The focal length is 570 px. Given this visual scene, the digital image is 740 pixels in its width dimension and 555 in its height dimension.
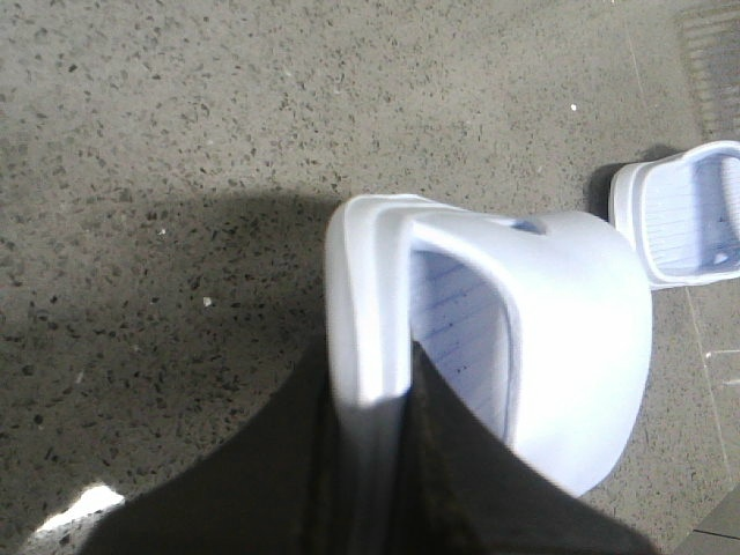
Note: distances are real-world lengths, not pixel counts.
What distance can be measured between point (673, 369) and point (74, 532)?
36.9 centimetres

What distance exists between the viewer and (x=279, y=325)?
20.7 cm

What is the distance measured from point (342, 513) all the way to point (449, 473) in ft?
0.113

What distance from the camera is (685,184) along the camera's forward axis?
0.392 m

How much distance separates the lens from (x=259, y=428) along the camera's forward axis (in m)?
0.082

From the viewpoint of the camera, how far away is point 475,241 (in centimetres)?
14.8

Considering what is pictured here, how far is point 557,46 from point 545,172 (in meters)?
0.096

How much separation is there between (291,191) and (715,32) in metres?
0.549

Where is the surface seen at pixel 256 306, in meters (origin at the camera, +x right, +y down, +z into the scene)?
(-0.041, 0.020, 0.203)

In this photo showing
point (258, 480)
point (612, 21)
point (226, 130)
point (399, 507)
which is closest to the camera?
point (258, 480)

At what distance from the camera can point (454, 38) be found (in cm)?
30.4

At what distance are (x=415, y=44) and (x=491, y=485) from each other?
0.822ft

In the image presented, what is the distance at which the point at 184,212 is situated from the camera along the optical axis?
193mm

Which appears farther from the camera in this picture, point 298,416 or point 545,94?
point 545,94

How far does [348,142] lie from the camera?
9.61 inches

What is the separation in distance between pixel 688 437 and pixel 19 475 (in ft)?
1.285

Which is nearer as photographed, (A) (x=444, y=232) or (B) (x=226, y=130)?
(A) (x=444, y=232)

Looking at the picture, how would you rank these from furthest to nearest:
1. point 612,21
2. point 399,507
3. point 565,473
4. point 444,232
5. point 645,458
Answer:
point 612,21 → point 645,458 → point 565,473 → point 444,232 → point 399,507

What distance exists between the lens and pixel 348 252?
0.122 metres

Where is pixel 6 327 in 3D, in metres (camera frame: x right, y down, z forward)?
(-0.099, 0.021, 0.156)

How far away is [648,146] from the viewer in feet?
1.400

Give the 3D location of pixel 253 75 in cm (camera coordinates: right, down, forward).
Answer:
(-4.5, -6.8, 22.0)

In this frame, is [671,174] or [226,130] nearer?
[226,130]
